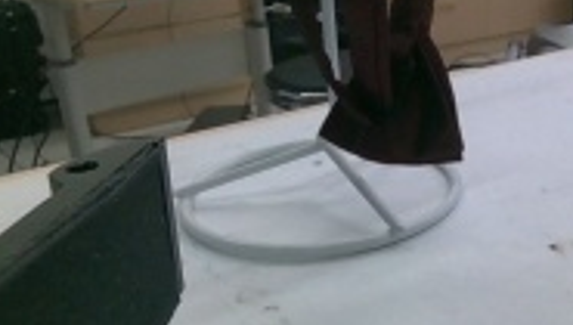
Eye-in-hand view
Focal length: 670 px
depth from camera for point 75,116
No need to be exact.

6 feet.

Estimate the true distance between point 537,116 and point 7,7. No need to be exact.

Somewhere around 8 feet.

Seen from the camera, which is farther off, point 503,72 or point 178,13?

Point 178,13 lies farther out.

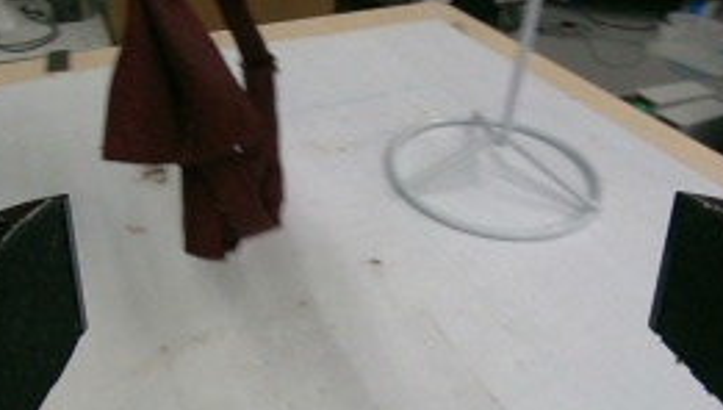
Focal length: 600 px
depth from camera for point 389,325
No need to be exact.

1 foot.

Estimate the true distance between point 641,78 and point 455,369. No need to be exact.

Somewhere around 8 feet.

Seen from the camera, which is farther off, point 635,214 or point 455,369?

Point 635,214 lies farther out.

